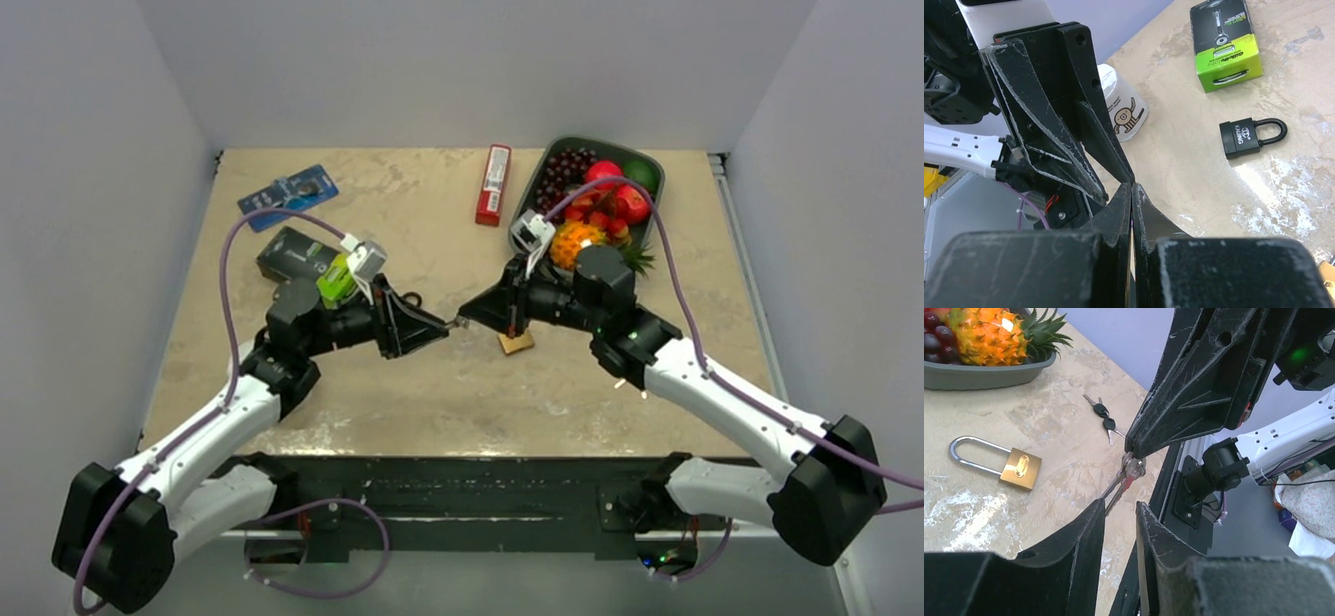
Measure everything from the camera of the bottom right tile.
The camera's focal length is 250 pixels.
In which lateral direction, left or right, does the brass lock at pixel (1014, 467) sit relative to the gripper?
Left.
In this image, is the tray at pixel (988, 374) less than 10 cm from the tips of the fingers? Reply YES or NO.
NO.
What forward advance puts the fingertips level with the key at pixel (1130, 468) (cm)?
1.7 cm.
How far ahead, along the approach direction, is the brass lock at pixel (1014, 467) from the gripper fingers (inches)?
5.9 in.
